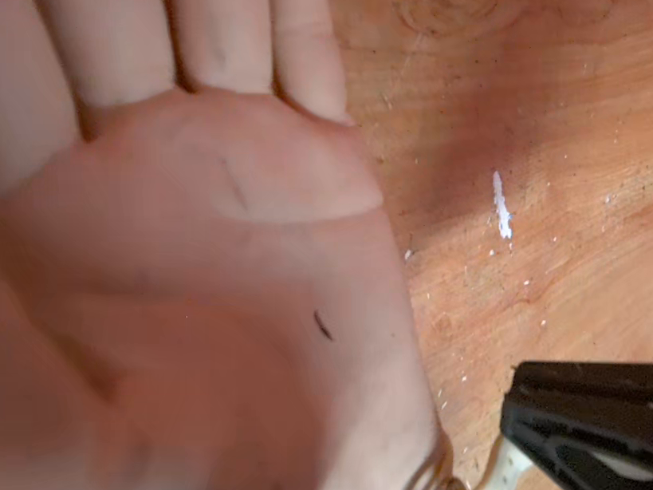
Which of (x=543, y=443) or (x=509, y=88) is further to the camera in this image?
(x=509, y=88)

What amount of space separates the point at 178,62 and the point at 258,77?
15 mm

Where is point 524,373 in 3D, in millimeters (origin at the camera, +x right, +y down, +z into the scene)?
(51, 31, 129)

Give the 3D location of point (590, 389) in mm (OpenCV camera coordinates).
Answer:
(62, 32, 116)

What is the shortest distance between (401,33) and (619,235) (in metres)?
0.186

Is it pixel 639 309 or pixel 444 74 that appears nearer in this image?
pixel 444 74

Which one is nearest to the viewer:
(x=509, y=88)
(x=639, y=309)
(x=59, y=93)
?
(x=59, y=93)

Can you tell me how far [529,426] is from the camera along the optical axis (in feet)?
0.421

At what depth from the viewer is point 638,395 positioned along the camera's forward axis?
0.109 m

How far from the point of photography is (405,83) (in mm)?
157

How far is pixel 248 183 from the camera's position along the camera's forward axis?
0.366ft

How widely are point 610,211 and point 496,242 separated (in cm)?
9.9

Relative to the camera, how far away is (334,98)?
5.12 inches

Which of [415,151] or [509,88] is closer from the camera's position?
[415,151]

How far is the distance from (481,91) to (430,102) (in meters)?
0.025

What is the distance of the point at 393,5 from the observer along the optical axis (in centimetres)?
14.9

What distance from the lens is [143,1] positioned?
0.105 meters

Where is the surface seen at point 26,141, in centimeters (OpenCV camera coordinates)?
(-4.3, -1.5, 9.4)

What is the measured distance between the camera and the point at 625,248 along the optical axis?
0.902 ft

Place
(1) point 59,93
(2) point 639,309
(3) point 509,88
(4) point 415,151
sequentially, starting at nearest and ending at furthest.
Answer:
(1) point 59,93 < (4) point 415,151 < (3) point 509,88 < (2) point 639,309

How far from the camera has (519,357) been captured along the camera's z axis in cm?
22.4

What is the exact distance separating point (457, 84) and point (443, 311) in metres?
0.073

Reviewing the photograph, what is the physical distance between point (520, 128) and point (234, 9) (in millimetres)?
123
